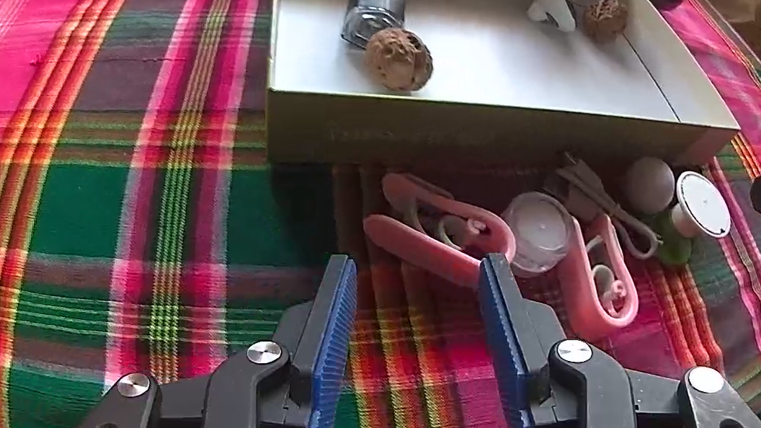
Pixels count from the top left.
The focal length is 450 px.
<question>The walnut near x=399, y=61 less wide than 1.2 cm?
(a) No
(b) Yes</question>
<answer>(a) No</answer>
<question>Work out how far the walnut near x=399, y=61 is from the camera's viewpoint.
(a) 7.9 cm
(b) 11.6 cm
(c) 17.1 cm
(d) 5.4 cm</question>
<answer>(c) 17.1 cm</answer>
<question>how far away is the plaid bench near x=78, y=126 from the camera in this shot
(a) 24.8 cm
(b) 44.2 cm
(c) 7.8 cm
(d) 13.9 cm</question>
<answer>(d) 13.9 cm</answer>
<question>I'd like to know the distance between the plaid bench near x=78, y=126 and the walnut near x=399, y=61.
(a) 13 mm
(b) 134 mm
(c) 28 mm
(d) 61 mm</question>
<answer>(b) 134 mm</answer>
